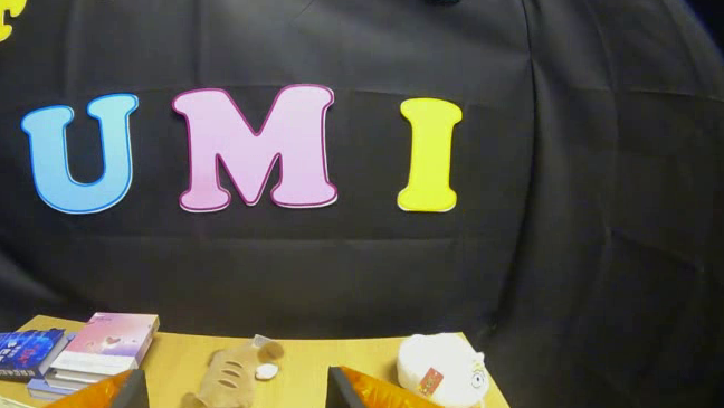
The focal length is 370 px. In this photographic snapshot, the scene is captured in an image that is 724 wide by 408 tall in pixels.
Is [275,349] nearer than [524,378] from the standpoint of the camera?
Yes

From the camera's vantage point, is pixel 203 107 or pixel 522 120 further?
pixel 522 120

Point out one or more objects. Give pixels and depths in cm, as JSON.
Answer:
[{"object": "tan plush toy", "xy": [226, 383], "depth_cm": 50.5}, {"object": "white plush", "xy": [447, 364], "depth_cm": 51.7}]

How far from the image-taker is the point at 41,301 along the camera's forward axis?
0.699 m

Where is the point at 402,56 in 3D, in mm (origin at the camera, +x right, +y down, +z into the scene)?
(121, -393, 807)

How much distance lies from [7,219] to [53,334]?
0.422m

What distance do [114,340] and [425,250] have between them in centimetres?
72.8

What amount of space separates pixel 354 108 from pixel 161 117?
42.8cm

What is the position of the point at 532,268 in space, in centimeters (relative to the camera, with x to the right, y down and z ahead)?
(49.7, 18.7, 94.7)

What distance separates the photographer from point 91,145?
2.172 feet

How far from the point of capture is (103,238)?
70.3 centimetres

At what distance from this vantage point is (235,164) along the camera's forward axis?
753mm

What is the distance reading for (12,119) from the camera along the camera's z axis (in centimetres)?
58.8

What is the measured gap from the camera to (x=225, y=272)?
0.781 m

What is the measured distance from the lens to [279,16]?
2.372 feet

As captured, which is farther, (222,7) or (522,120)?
(522,120)

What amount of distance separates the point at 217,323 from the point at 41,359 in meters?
0.438

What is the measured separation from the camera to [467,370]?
0.517 meters
